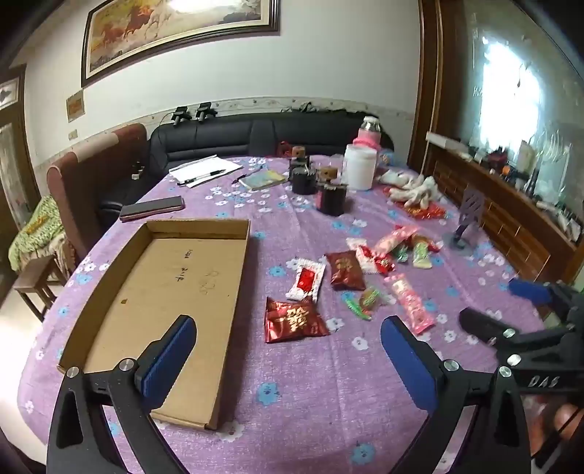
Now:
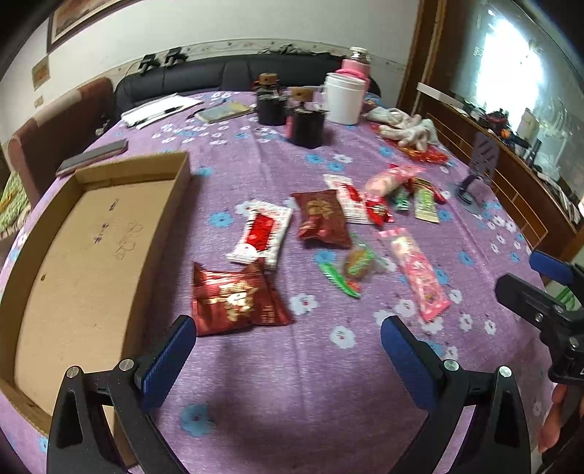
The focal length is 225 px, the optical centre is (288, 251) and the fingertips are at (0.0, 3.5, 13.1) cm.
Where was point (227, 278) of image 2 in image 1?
[290, 306]
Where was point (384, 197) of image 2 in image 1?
[389, 253]
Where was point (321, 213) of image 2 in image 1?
[344, 267]
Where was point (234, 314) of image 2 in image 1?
[295, 327]
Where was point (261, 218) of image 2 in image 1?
[306, 271]
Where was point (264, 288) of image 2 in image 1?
[312, 312]
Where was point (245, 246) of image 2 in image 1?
[297, 289]
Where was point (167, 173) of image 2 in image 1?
[233, 234]
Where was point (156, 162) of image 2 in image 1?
[224, 225]
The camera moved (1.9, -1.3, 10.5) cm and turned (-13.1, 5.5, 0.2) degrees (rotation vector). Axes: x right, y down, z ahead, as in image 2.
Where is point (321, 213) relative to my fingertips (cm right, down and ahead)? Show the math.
In image 1: (344, 267)
Lens distortion: small
Corrected for the turn = (344, 267) rotated by (13.1, -5.5, -0.2) degrees = (322, 215)
Shift in y = 215 − 213 = 2 px, too small to triangulate
Depth by eye ≈ 19.8 cm
Right of the camera = (x − centre x) × depth / focal length = (321 − 288) × 19.8 / 225 = 2.9 cm
Down from the camera = (y − centre y) × depth / focal length = (213 − 251) × 19.8 / 225 = -3.3 cm
From the fingertips = (right, down, depth) − fingertips = (2.9, -3.3, 19.8) − (0.0, 3.5, 13.1) = (2.9, -6.8, 6.7) cm
Would the fingertips close on that exact spot? no
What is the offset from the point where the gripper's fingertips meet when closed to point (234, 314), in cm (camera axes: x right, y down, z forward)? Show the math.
In image 1: (295, 327)
Lens distortion: small
Corrected for the turn = (295, 327) rotated by (13.1, -5.5, -0.2) degrees = (274, 273)
Shift in y = 273 − 314 = -41 px
Pixels from centre = 273 − 251 = 22 px
Depth = (focal length × move down − pixels from centre × move ahead) / shift = (225 × (-1.3) − 22 × 10.5) / (-41) = (-292.5 − 231) / (-41) = -523.5 / (-41) = 12.8 cm
Right of the camera ≈ -3.2 cm
Down from the camera ≈ 3.8 cm
From the fingertips = (right, down, depth) − fingertips = (-3.2, 3.8, 12.8) − (0.0, 3.5, 13.1) = (-3.2, 0.3, -0.3) cm
Would the fingertips close on that exact spot? maybe
